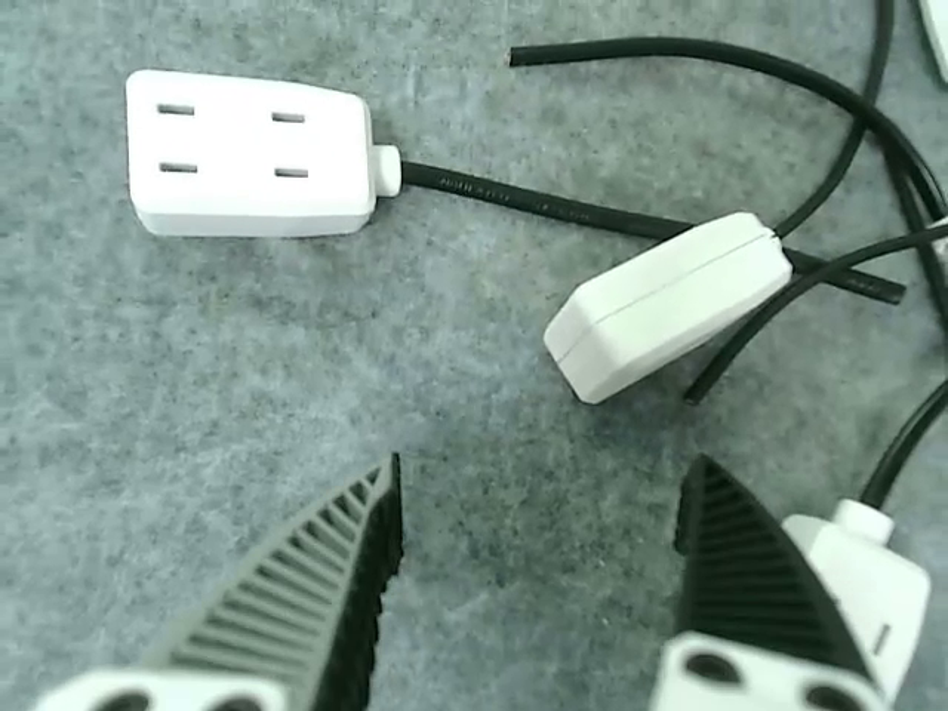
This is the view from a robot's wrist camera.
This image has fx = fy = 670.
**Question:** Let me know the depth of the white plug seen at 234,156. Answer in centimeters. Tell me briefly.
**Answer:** The distance from the camera to the white plug seen at 234,156 is 13.8 cm.

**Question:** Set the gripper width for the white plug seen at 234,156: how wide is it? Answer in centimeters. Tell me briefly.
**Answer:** The estimated width of the white plug seen at 234,156 is 3.2 cm.

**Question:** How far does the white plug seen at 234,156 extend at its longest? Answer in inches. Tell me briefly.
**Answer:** The object referred to as the white plug seen at 234,156 is roughly 2.2 in long.

